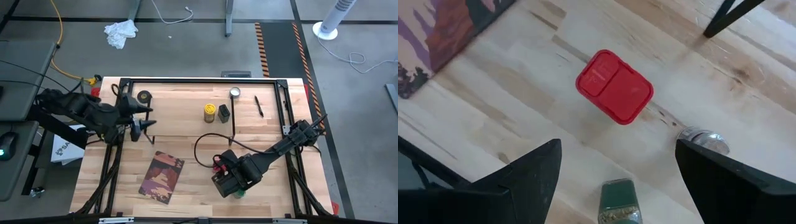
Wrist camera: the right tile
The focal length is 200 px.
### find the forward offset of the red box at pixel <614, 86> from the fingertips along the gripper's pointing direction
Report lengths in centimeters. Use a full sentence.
The remaining forward travel before the fingers are even with the red box at pixel <614, 86> is 8.6 cm.

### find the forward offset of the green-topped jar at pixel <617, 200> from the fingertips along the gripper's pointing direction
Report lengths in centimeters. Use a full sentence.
The remaining forward travel before the fingers are even with the green-topped jar at pixel <617, 200> is 7.5 cm.

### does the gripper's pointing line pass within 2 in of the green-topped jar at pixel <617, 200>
no

